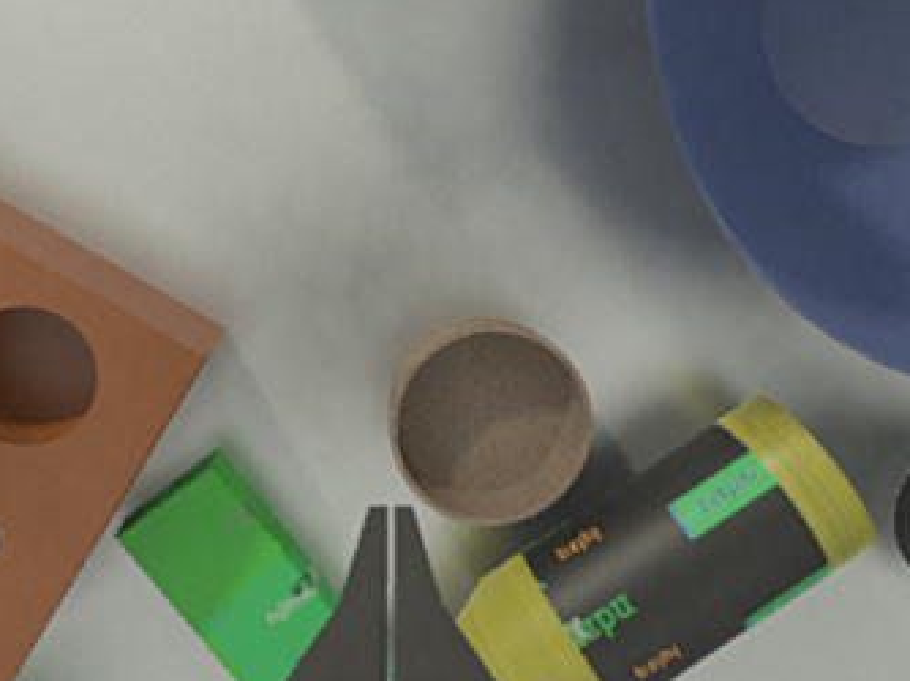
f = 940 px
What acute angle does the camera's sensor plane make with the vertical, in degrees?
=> 77
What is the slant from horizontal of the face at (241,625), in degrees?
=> 0
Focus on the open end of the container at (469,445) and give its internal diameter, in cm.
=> 5.4
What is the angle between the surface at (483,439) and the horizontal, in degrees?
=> 0
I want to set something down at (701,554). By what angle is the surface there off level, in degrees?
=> 25
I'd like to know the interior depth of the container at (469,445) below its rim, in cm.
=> 2.0
